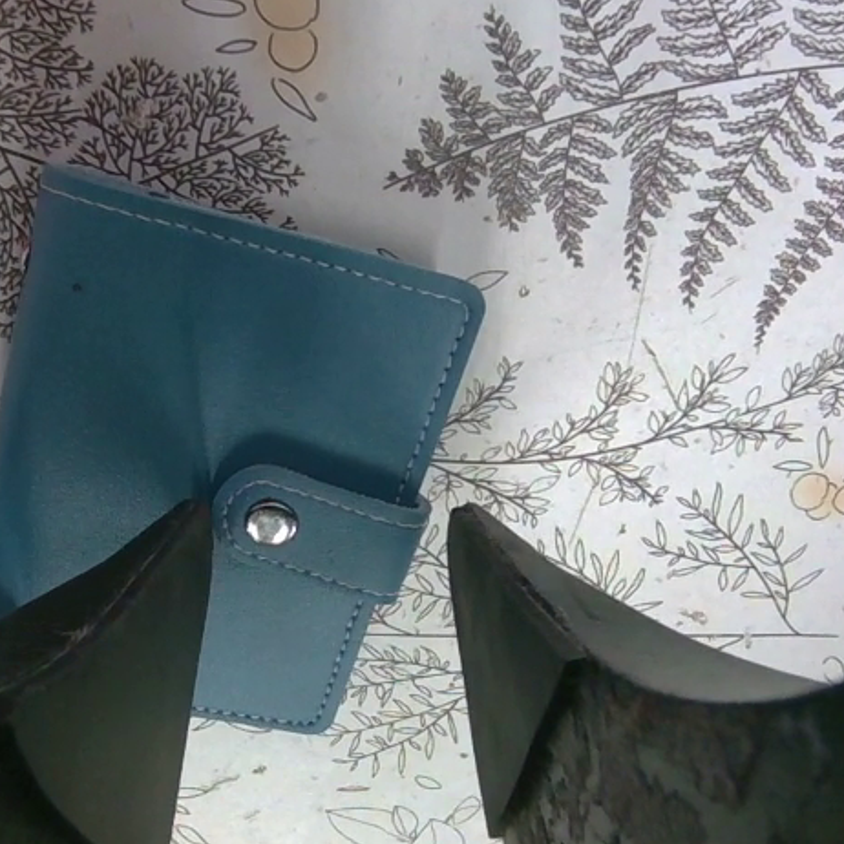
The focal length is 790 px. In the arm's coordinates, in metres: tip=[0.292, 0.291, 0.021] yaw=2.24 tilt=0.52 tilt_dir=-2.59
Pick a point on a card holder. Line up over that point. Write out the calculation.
Card holder: pixel (238, 353)
Where the gripper would land: (330, 522)
Offset right in the image ≈ -0.015 m
Offset up in the image ≈ 0.034 m
Image right, in the arm's axes = (cos(yaw), sin(yaw)) = (cos(2.24), sin(2.24)) = (-0.620, 0.784)
Image up, in the arm's axes = (-sin(yaw), cos(yaw)) = (-0.784, -0.620)
Move = offset right · image right + offset up · image up = -0.015 · (-0.620, 0.784) + 0.034 · (-0.784, -0.620) = (-0.017, -0.033) m
New position = tip + move = (0.292, 0.291) + (-0.017, -0.033) = (0.275, 0.258) m
Length of the move = √((-0.017)² + (-0.033)²) = 0.037 m
Lined up before moving (within 0.02 m)? 0.037 ≥ 0.02, so no
